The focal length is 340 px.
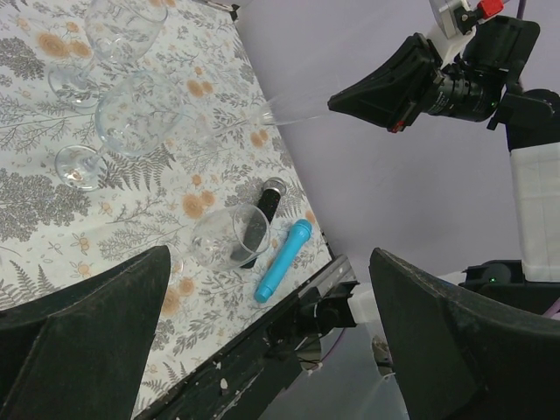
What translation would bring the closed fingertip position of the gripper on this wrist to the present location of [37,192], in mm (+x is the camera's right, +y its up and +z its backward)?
(-291, 43, -272)

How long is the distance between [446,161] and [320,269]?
1.235ft

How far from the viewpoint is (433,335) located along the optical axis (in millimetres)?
92

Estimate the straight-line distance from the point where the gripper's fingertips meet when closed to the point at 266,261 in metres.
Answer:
0.56

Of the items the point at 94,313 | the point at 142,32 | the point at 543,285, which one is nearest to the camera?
the point at 94,313

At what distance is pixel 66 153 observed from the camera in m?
0.46

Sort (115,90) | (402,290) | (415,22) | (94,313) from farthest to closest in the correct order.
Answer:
(415,22) > (115,90) > (402,290) > (94,313)

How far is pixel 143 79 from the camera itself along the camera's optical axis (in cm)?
59.6

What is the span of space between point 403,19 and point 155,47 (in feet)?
1.72

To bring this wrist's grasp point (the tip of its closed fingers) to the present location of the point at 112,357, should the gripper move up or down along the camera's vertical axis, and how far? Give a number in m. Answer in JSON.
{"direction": "down", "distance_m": 0.023}

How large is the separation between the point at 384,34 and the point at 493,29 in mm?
414

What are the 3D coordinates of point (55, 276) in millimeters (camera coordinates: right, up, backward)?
(-261, -75, -408)

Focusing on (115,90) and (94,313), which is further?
(115,90)

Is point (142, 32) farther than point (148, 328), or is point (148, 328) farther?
point (142, 32)

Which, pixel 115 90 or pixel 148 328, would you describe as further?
pixel 115 90

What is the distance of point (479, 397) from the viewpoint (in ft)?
0.24

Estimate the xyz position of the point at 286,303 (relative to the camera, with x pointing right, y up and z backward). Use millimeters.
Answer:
(28, -184, -704)

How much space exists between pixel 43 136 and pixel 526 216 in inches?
24.94

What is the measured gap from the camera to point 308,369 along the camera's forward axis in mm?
697

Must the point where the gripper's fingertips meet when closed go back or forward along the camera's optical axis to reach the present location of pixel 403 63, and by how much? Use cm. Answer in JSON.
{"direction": "forward", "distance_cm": 24.9}

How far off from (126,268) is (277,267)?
58.4 centimetres

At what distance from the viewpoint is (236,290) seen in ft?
2.03

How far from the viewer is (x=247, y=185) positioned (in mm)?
734

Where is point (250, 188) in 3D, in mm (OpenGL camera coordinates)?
(-48, 53, -739)

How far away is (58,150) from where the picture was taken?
0.46m

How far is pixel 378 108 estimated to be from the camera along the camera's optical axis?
17.05 inches
